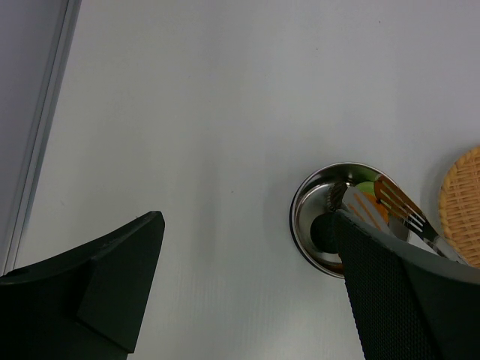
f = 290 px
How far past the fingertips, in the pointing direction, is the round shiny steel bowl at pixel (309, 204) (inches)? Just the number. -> 4.9
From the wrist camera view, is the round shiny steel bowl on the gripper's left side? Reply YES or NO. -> NO
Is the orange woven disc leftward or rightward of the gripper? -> right
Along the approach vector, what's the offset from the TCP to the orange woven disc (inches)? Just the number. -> 4.3
